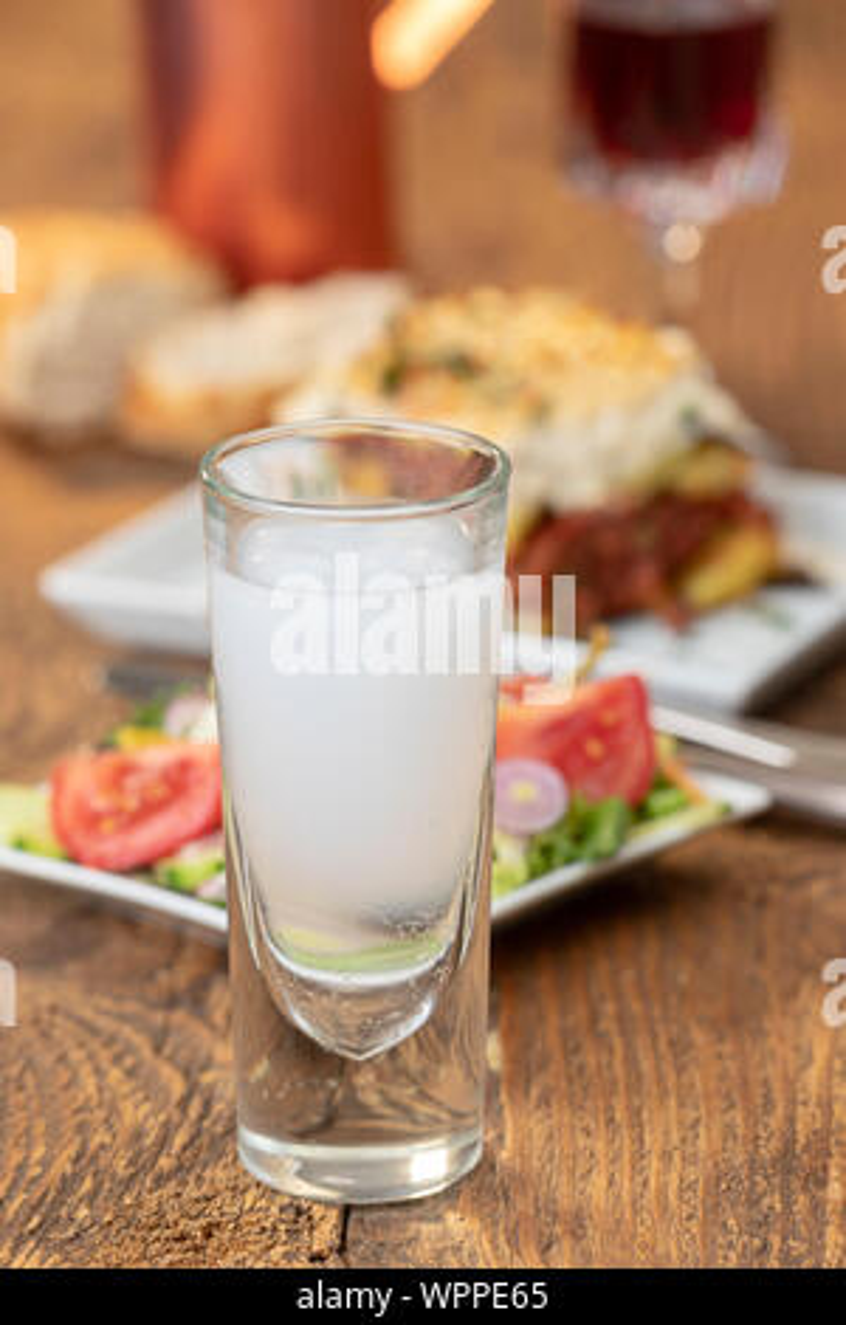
Input: Please tell me how long the shot glass at (359, 793) is. (in m)
Output: 0.110
Input: What would you say the width of the shot glass at (359, 793) is? (in m)
Output: 0.037
Input: Estimate how far from the lens the shot glass at (359, 793) is. (in m)
Output: 0.469
